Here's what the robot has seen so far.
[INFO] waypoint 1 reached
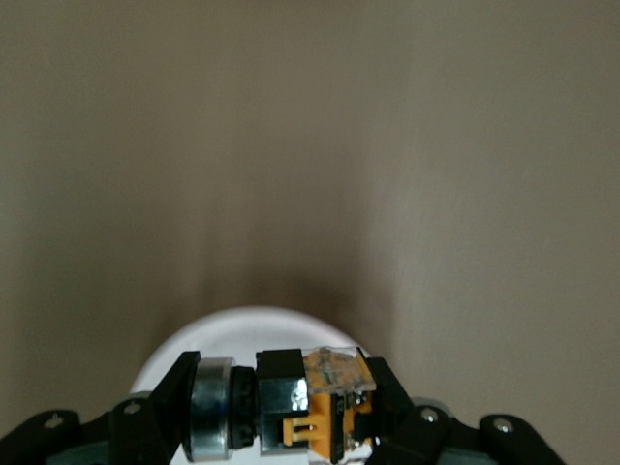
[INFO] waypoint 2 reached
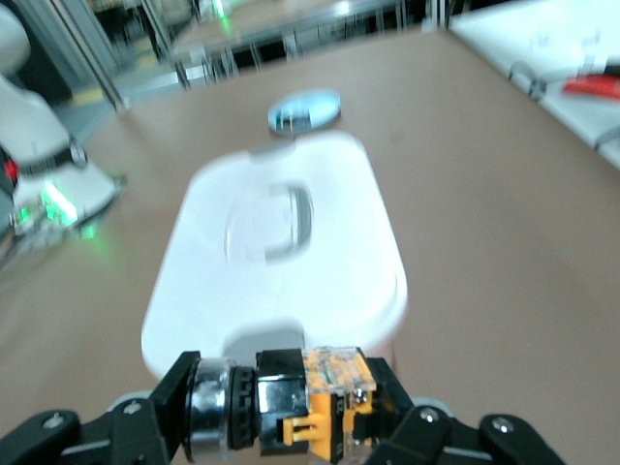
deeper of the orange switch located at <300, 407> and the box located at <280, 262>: box
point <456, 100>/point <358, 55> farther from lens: point <358, 55>
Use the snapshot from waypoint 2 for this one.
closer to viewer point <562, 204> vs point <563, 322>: point <563, 322>
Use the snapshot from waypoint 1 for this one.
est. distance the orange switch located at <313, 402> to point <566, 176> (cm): 21.7
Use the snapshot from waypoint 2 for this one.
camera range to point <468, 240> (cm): 52.4
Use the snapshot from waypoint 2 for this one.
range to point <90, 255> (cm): 71.4
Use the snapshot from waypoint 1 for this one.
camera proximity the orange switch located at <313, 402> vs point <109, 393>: orange switch located at <313, 402>
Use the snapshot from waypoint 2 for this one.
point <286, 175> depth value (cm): 45.5
